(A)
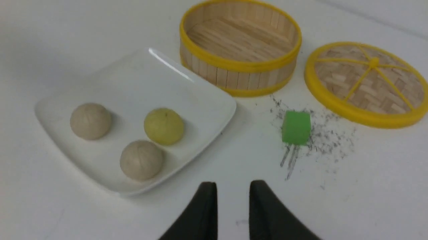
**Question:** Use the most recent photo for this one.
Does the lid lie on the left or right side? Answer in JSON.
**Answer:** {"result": "right"}

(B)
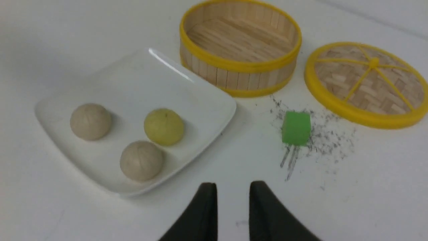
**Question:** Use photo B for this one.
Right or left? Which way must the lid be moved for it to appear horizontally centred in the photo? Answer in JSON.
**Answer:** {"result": "left"}

